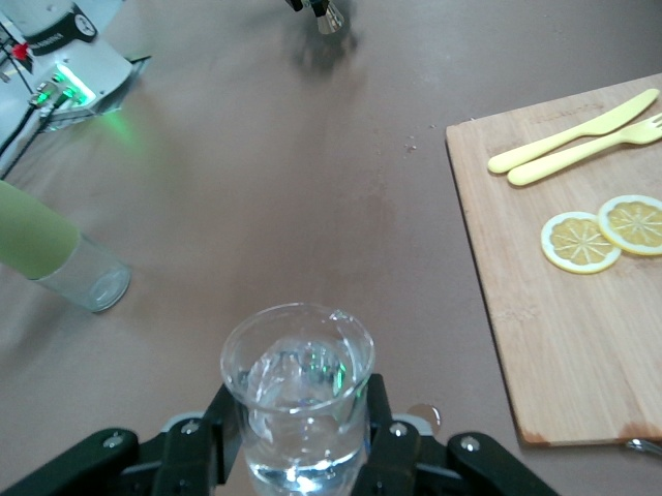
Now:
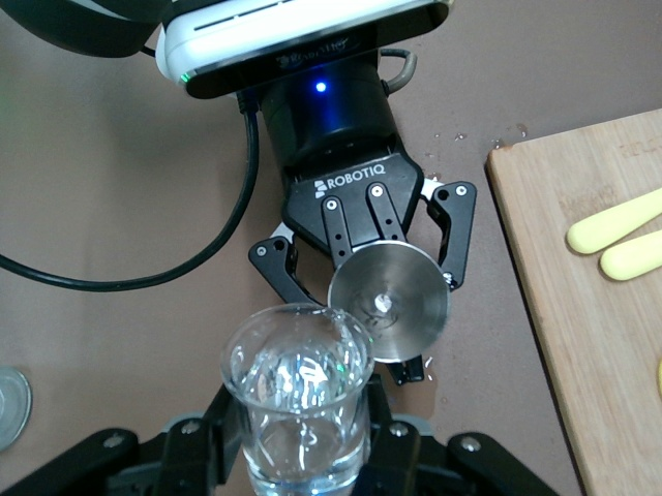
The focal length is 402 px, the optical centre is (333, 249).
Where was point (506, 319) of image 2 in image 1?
[448, 222]
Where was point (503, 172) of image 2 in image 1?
[452, 137]
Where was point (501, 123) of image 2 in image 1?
[459, 118]
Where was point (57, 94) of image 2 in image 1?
[188, 124]
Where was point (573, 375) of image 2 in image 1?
[484, 241]
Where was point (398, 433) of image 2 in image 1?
on the gripper
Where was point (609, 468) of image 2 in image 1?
[502, 292]
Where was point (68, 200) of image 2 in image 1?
[180, 175]
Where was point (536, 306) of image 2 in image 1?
[464, 205]
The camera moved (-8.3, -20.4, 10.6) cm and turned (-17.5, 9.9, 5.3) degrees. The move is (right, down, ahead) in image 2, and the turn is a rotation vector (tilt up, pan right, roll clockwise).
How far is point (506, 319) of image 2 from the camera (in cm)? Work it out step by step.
Same point in image 1: (448, 222)
Lens distortion: small
Without the rotation = (448, 222) rotated by (17.5, -9.9, -5.3) degrees = (372, 87)
Parallax in y = 87 - 319 = -232 px
Pixels from centre = 87 - 249 = -162 px
Depth = (focal length * move down - pixels from centre * move ahead) / parallax = (402 * (-20.4) - (-162) * 10.6) / (-232) = (-8200.8 - (-1717.2)) / (-232) = -6483.6 / (-232) = 27.9 cm
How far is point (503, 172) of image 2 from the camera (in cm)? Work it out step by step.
Same point in image 1: (452, 137)
Lens distortion: small
Without the rotation = (452, 137) rotated by (17.5, -9.9, -5.3) degrees = (373, -15)
Parallax in y = -15 - 172 = -187 px
Pixels from centre = -15 - 249 = -264 px
Depth = (focal length * move down - pixels from centre * move ahead) / parallax = (402 * (-20.4) - (-264) * 10.6) / (-187) = (-8200.8 - (-2798.4)) / (-187) = -5402.4 / (-187) = 28.9 cm
